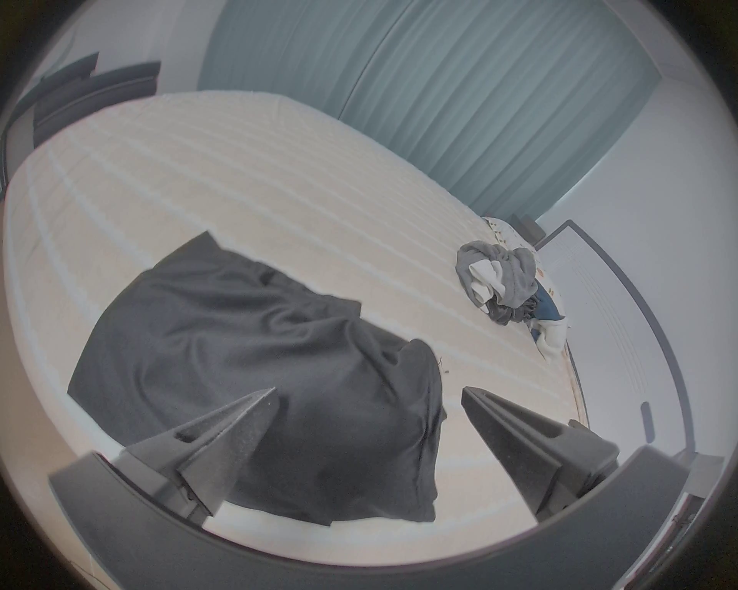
> What's the distance to the spot at column 226, row 378 from the camera position (inches)? Leave out the unit.
4.7
> How far is the spot at column 518, row 380 from me, looking through this camera (inches)? Leave out the unit.
13.5
> Please verify whether the lens is less than 20 in from the spot at column 205, row 175.
Yep.
> Camera-wise, the spot at column 371, row 237 or the spot at column 457, row 260, which is closer?
spot at column 371, row 237
